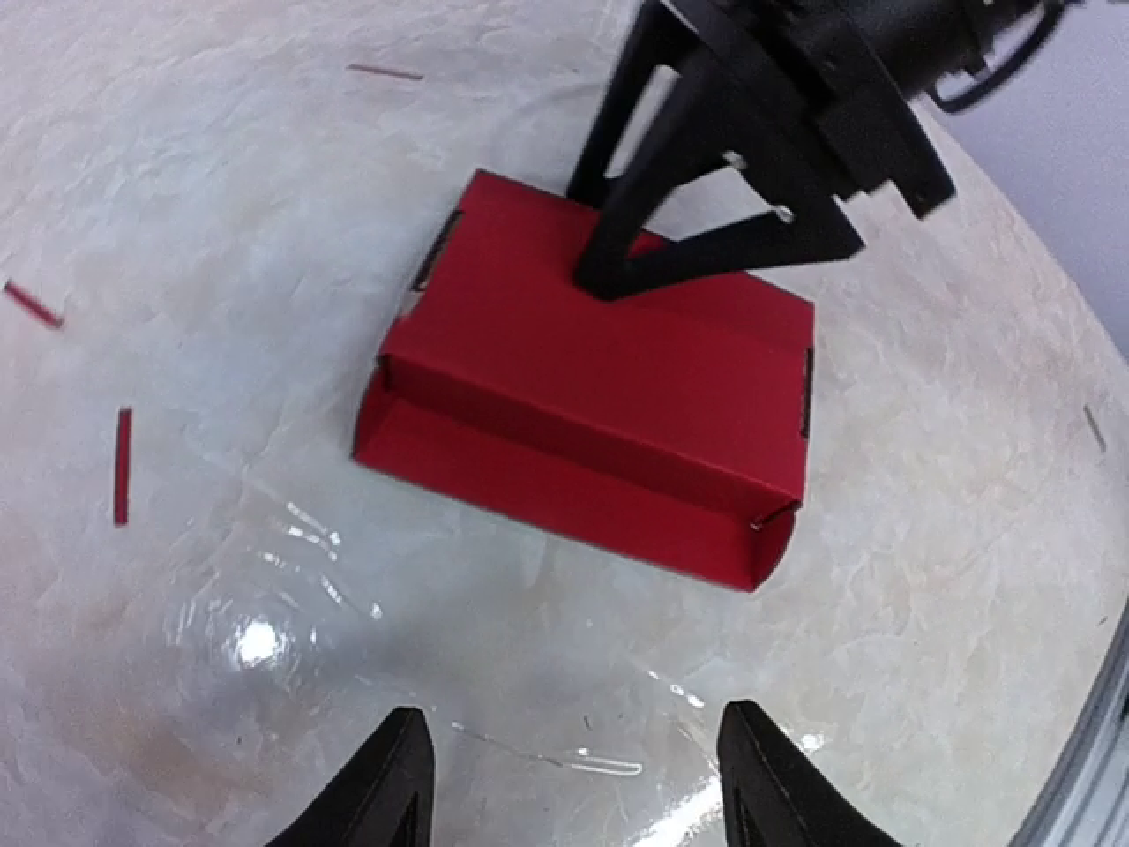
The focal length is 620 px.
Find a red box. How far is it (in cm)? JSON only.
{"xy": [637, 424], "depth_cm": 16.9}
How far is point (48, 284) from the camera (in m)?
0.163
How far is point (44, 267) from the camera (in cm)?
16.5
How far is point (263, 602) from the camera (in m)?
0.147
